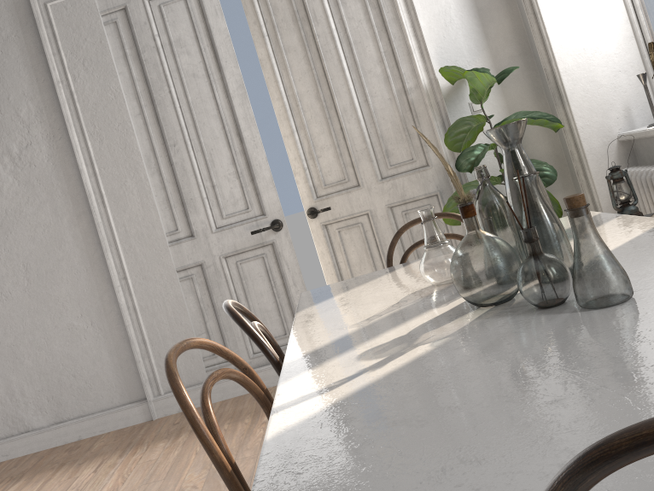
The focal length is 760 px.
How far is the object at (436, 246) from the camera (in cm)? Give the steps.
Endpoints: (432, 207), (434, 285)
Actual size ≈ 22.4 cm
Size in the image = √((434 − 432)² + (285 − 207)²) = 78 px
Distance = focal length × actual size / size in the image = 760 × 22.4 / 78 = 218.3 cm
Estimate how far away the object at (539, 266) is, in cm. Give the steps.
Endpoints: (523, 177), (553, 306)
Actual size ≈ 27.3 cm
Size in the image = √((553 − 523)² + (306 − 177)²) = 132 px
Distance = focal length × actual size / size in the image = 760 × 27.3 / 132 = 157.2 cm
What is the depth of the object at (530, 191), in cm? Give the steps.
Endpoints: (512, 122), (558, 258)
Actual size ≈ 37.6 cm
Size in the image = √((558 − 512)² + (258 − 122)²) = 144 px
Distance = focal length × actual size / size in the image = 760 × 37.6 / 144 = 198.4 cm
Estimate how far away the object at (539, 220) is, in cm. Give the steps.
Endpoints: (526, 176), (570, 270)
Actual size ≈ 24.2 cm
Size in the image = √((570 − 526)² + (270 − 176)²) = 104 px
Distance = focal length × actual size / size in the image = 760 × 24.2 / 104 = 176.8 cm
